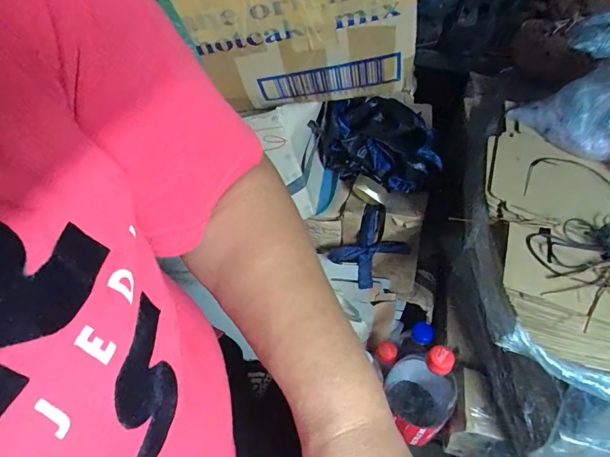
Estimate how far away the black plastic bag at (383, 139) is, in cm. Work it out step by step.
Edges: (308, 125), (440, 157)
Real size: about 18.9 cm
Size in pixels = sqrt((440 - 308)^2 + (157 - 125)^2) = 136 px
Focal length: about 390 px
Distance from the camera = focal length * real size / size in pixels = 390 * 18.9 / 136 = 54.2 cm
